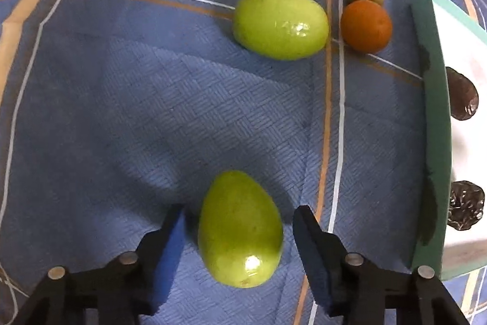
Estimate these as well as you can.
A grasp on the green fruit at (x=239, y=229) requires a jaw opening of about 3.5cm.
